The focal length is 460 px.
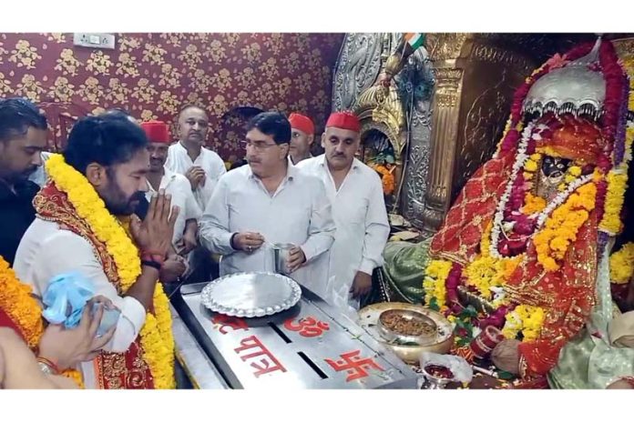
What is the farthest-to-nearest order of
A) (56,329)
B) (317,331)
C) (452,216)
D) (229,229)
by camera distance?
(452,216), (229,229), (317,331), (56,329)

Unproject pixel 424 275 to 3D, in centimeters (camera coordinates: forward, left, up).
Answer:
(217, -50, -30)

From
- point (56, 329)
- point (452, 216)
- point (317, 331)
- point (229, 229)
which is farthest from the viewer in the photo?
point (452, 216)

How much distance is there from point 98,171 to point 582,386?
5.48ft

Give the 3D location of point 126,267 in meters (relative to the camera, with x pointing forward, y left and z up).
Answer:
(1.24, 0.51, -0.15)

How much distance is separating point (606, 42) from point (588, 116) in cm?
28

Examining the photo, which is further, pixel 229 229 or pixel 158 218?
pixel 229 229

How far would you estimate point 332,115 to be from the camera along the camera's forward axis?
5.62 feet

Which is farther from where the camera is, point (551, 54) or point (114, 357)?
point (551, 54)

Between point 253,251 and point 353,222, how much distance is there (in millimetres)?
460

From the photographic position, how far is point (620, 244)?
6.56 feet

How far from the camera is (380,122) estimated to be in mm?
1834

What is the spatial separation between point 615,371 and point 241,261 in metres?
1.33

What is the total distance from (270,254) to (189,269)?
0.30 meters

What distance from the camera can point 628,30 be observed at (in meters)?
1.39

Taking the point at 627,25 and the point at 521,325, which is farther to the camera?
the point at 521,325

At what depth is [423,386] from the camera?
4.61 feet

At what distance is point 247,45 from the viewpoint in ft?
5.01

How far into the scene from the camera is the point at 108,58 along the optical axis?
1483 millimetres

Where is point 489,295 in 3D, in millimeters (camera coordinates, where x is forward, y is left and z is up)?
(1950, -729, -356)

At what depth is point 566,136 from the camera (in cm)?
192

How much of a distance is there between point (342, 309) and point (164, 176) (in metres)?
0.81

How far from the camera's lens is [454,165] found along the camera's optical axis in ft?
6.61
